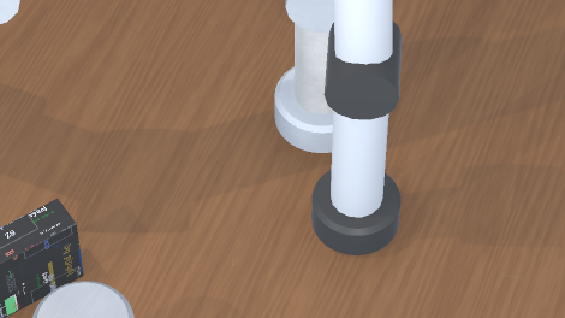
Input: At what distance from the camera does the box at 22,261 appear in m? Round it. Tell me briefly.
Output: Roughly 1.5 meters from the viewpoint.
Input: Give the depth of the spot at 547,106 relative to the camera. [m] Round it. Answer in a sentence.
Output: That's 1.7 meters.
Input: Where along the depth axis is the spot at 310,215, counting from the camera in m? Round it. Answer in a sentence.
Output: Its depth is about 1.6 meters.
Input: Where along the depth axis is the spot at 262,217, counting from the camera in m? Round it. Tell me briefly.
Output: Somewhere near 1.6 meters.
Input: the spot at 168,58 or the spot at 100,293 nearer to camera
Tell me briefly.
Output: Going with the spot at 100,293.
